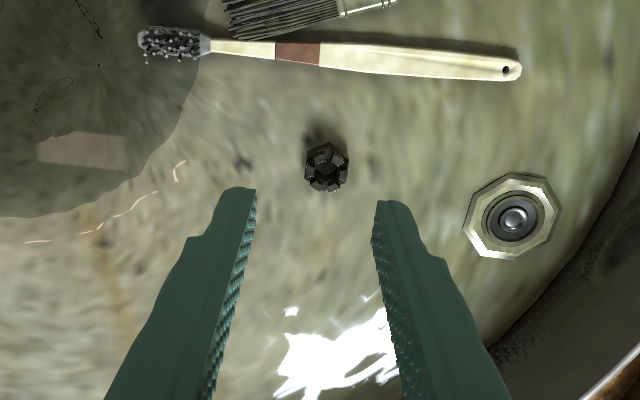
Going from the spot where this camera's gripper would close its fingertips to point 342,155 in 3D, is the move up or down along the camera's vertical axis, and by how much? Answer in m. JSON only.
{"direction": "up", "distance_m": 0.028}

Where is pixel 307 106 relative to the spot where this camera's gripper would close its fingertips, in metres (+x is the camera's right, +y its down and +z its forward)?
(-0.005, -0.053, 0.077)

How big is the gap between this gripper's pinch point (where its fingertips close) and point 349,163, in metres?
0.095

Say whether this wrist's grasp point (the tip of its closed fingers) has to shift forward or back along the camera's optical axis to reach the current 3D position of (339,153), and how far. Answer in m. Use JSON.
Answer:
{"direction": "forward", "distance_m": 0.078}

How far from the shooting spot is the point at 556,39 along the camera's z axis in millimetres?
234

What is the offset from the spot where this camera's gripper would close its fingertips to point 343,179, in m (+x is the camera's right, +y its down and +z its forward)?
(0.014, -0.016, 0.077)

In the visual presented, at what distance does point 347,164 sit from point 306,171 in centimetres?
2.2

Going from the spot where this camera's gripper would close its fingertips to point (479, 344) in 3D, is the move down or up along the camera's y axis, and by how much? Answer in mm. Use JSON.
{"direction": "down", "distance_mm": 24}

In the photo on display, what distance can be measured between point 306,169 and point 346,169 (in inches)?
0.79

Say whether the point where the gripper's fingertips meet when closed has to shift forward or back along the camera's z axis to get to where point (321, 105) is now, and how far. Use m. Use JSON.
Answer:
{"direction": "forward", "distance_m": 0.078}

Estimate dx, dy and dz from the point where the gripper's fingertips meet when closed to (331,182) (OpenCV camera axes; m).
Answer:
(0.008, -0.015, 0.081)

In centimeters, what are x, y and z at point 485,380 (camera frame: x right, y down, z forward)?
(3.1, 3.3, 8.9)

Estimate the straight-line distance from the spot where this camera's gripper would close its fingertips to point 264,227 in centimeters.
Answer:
10.9

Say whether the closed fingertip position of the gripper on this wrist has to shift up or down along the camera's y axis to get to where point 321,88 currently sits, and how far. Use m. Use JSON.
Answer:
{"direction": "up", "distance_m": 0.061}

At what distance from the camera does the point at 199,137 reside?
0.826ft

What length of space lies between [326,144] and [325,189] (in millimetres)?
24

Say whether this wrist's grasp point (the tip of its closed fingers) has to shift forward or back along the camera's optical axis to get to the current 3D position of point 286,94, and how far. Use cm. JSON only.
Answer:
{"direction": "forward", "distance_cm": 7.5}

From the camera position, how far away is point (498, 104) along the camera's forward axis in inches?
9.69

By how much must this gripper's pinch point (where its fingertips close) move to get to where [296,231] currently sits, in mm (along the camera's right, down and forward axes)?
(-12, 12, 106)

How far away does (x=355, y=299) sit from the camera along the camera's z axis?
0.964ft
